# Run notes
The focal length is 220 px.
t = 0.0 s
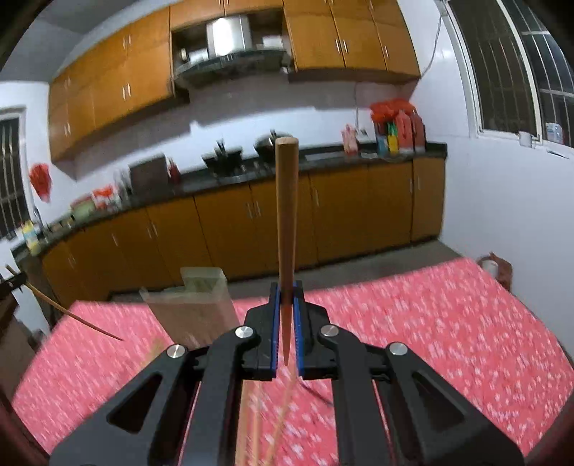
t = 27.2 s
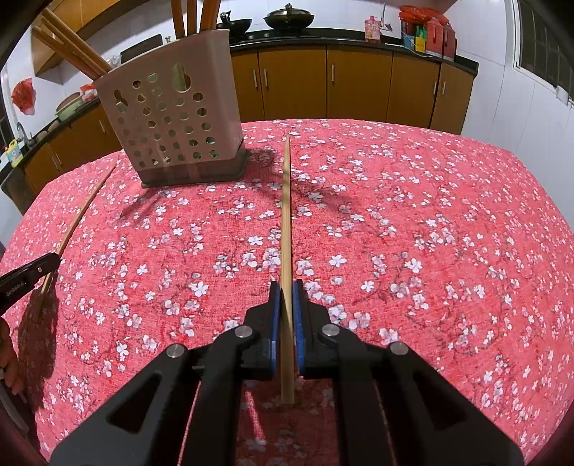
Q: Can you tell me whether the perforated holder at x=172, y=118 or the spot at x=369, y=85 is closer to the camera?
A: perforated holder at x=172, y=118
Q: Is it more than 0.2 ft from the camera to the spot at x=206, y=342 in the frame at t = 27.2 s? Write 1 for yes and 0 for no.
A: 1
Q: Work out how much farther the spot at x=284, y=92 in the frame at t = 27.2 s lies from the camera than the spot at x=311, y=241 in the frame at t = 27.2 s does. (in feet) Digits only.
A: 3.1
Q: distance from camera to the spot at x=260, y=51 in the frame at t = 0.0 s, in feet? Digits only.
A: 3.6
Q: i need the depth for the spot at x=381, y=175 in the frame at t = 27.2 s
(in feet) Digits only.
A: 0.7
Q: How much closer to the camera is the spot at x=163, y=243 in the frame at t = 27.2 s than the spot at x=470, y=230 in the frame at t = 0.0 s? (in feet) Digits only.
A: 3.6
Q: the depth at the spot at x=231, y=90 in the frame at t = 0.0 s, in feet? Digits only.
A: 5.1
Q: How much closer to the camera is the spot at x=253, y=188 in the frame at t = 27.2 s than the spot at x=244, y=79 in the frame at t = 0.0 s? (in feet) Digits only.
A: 4.4
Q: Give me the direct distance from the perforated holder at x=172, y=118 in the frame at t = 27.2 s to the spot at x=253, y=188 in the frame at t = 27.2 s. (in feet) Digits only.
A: 0.3
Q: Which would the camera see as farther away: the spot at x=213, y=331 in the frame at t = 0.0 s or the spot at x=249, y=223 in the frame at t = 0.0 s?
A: spot at x=249, y=223 in the frame at t = 0.0 s
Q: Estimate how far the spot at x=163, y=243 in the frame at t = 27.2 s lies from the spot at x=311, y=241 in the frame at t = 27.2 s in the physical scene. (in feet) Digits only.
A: 0.4
